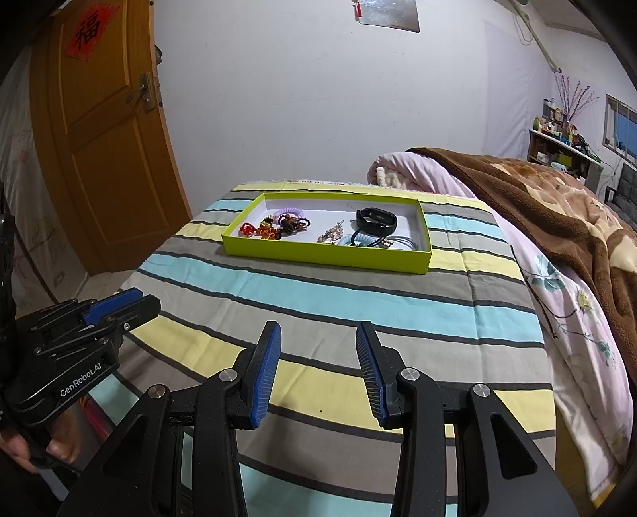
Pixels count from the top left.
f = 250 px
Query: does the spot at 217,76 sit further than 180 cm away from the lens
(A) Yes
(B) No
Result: (B) No
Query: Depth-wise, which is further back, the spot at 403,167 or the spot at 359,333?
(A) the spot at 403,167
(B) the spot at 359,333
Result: (A) the spot at 403,167
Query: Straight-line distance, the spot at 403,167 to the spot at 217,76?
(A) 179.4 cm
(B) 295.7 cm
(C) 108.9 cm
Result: (C) 108.9 cm
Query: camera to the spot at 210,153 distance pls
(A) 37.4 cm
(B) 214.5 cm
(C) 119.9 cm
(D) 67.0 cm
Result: (C) 119.9 cm
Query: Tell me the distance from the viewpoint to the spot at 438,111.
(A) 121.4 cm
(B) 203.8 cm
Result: (A) 121.4 cm
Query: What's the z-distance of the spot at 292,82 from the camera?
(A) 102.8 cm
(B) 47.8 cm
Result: (A) 102.8 cm
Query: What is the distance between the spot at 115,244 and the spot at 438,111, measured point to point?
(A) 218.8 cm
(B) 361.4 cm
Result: (A) 218.8 cm
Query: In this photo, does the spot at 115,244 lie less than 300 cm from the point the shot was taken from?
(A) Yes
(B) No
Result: (A) Yes
